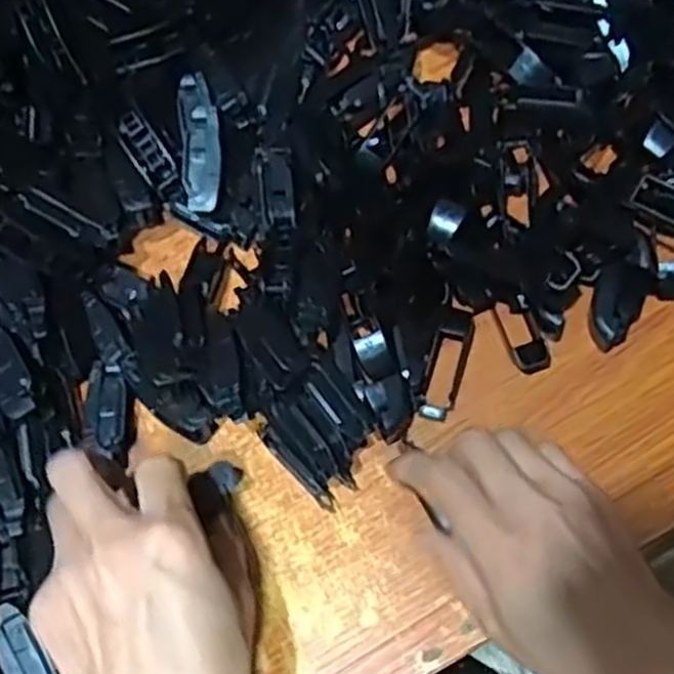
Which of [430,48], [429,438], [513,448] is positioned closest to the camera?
[513,448]

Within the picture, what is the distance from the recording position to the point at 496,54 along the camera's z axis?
40.8cm

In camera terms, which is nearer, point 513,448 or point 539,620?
point 539,620

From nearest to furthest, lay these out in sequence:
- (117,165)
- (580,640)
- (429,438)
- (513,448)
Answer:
1. (580,640)
2. (513,448)
3. (429,438)
4. (117,165)

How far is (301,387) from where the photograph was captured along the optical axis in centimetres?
35.3

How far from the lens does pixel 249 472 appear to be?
1.193 feet

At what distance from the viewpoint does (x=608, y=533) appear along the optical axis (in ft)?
0.950

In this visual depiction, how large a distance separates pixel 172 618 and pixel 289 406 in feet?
0.371

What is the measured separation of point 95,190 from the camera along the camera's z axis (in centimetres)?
39.5

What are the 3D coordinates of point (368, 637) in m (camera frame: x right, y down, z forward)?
(0.013, 0.130, 0.327)

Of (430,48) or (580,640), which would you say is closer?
(580,640)

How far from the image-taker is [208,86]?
0.413 m

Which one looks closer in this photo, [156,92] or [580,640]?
[580,640]

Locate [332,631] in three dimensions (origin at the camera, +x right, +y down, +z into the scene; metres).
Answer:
(-0.002, 0.128, 0.329)

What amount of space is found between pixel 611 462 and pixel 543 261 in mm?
96

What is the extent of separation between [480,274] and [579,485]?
0.367ft

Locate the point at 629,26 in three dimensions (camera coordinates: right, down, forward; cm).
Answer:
(14.1, -14.5, 39.6)

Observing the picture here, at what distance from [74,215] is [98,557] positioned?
17.2 centimetres

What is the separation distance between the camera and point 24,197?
1.221 ft

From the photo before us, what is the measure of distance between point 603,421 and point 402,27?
0.226 m

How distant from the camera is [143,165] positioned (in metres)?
0.393

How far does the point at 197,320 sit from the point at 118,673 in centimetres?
15.6

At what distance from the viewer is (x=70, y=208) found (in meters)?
0.380
